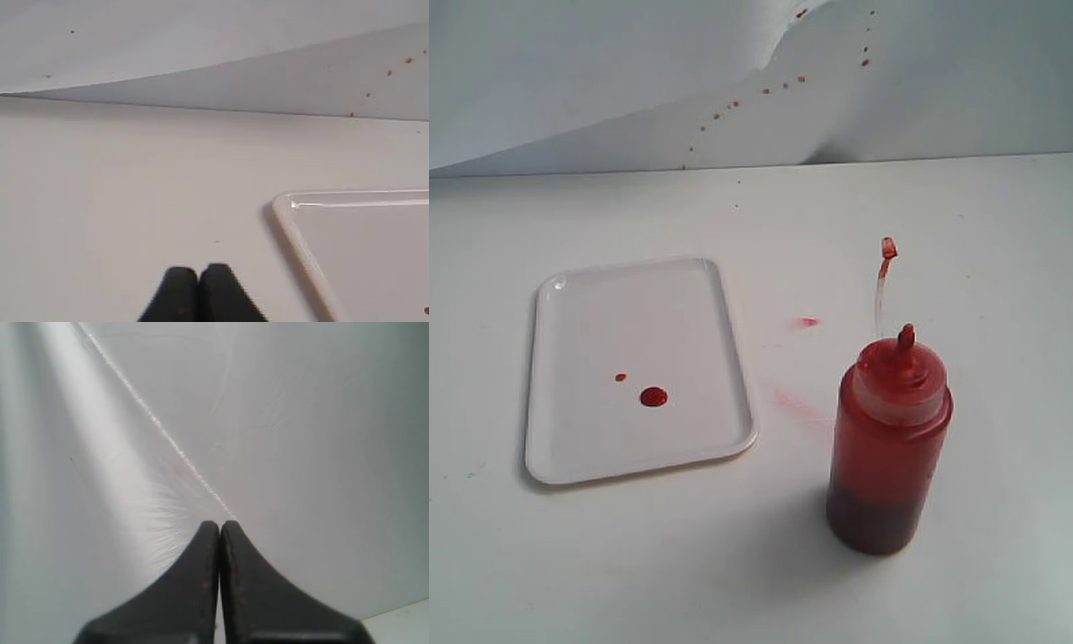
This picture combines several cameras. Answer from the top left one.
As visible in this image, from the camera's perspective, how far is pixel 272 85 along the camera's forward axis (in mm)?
724

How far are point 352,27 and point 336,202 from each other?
20.9 centimetres

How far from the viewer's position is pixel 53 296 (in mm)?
389

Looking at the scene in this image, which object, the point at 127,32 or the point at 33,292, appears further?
the point at 127,32

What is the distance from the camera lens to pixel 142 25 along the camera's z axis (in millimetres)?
604

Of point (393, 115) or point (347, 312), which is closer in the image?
point (347, 312)

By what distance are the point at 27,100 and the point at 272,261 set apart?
390 millimetres

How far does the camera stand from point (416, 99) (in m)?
0.76

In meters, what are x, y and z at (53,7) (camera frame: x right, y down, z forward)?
(-0.167, -0.159, 0.590)

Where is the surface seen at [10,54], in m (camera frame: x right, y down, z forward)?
(-0.221, -0.115, 0.613)

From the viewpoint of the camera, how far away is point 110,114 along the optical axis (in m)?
0.67

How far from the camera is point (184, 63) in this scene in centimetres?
63.3

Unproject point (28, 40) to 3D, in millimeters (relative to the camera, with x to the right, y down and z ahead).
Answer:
(-200, -129, 606)

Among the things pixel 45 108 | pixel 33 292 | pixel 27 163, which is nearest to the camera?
pixel 33 292

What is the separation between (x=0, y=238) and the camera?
0.44 meters

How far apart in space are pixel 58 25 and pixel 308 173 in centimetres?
30.6

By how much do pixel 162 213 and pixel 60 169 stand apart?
0.12 m

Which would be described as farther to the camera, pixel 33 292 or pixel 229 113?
pixel 229 113

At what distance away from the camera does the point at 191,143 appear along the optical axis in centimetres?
62.9

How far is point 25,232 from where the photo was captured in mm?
450

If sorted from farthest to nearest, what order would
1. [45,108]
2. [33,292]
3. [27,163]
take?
[45,108] > [27,163] > [33,292]

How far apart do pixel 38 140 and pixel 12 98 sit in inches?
4.69

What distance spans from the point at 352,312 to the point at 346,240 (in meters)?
0.09
